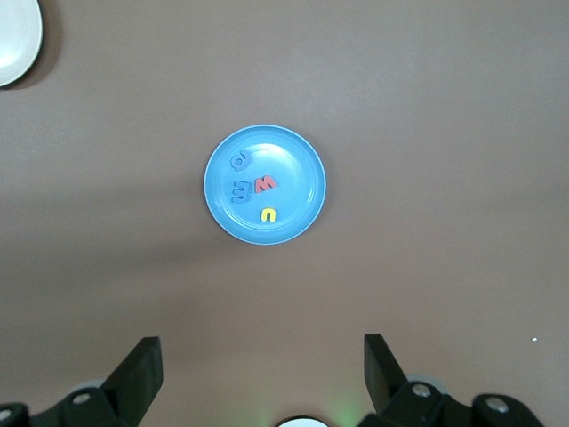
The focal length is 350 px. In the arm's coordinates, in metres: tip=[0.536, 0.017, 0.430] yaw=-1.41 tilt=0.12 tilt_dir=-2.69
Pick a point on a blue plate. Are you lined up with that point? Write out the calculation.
Blue plate: at (265, 177)
Spot straight below the gripper: (268, 192)
Error right in the picture ≈ -0.005 m
Error up in the picture ≈ 0.026 m
Picture right, in the arm's axes = (cos(yaw), sin(yaw)) = (cos(-1.41), sin(-1.41)) = (0.160, -0.987)
Picture up, in the arm's axes = (-sin(yaw), cos(yaw)) = (0.987, 0.160)
Move = error right · picture right + error up · picture up = -0.005 · (0.160, -0.987) + 0.026 · (0.987, 0.160) = (0.025, 0.009) m
Target = tip + move = (0.536, 0.017) + (0.025, 0.009) = (0.561, 0.026) m
Distance to move = √(0.025² + 0.009²) = 0.027 m
Lined up (within 0.02 m)? 0.027 ≥ 0.02, so no
